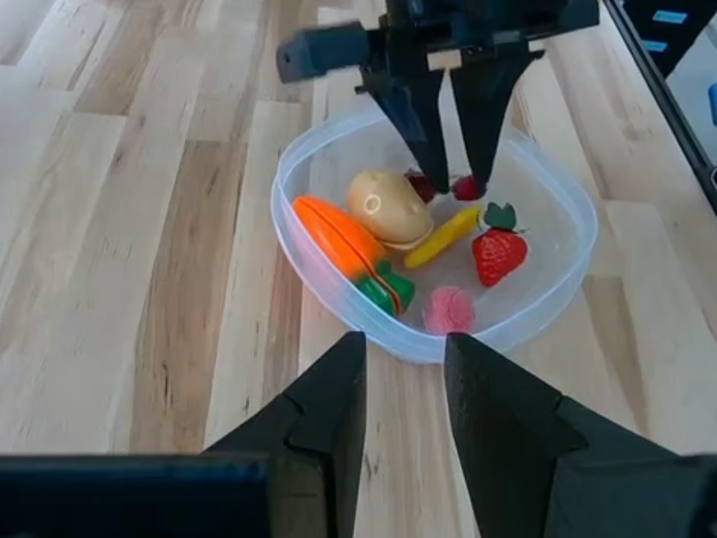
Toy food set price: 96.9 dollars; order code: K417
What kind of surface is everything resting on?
It is a light wooden surface made of joined strips with visible grain.

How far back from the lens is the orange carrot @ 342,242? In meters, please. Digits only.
0.274

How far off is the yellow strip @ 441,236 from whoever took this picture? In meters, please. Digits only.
0.312

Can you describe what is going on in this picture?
A translucent plastic container holds several toy-like foods, including an orange carrot with a green top, a strawberry, a tan rounded item and a yellow item. A dark two-fingered gripper reaches into it from above, while another pair of black fingers shows at the bottom of the view.

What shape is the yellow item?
It is long and narrow.

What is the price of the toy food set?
The toy food set costs 96.9 dollars.

